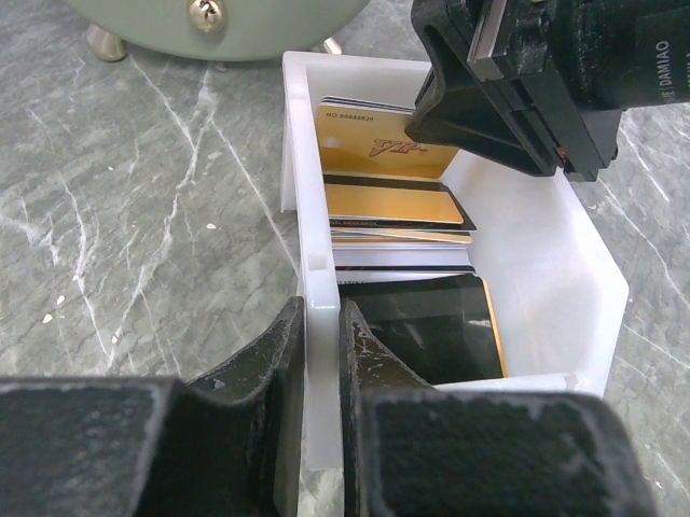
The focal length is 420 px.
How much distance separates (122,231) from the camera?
23.6cm

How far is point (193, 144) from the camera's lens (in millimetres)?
272

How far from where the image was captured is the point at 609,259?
164 millimetres

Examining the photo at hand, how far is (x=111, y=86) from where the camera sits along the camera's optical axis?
28.7cm

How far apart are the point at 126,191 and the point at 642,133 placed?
38.7 centimetres

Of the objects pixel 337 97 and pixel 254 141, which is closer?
pixel 337 97

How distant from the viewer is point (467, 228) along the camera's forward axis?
22.9 centimetres

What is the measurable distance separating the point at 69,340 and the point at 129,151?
0.123 meters

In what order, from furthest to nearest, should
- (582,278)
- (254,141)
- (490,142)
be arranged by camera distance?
1. (254,141)
2. (490,142)
3. (582,278)

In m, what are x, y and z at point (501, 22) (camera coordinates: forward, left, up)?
(0.100, -0.038, 0.057)

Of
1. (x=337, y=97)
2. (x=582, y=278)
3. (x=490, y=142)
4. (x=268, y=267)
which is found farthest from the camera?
(x=268, y=267)

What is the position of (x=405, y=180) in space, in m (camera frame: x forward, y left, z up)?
(0.251, -0.037, 0.048)

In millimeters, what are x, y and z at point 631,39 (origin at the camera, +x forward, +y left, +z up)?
(107, -74, 57)

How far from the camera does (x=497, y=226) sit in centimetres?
21.7

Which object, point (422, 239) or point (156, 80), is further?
point (156, 80)

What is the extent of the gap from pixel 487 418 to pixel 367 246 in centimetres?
18.5

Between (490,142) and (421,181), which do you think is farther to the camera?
(421,181)

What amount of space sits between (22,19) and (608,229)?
1.454 ft

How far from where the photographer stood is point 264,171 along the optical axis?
0.883 feet

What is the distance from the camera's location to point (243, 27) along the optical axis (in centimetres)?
26.6

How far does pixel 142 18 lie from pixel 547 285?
10.87 inches

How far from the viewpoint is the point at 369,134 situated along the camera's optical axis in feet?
0.749

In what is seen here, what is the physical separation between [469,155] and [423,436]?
229 millimetres
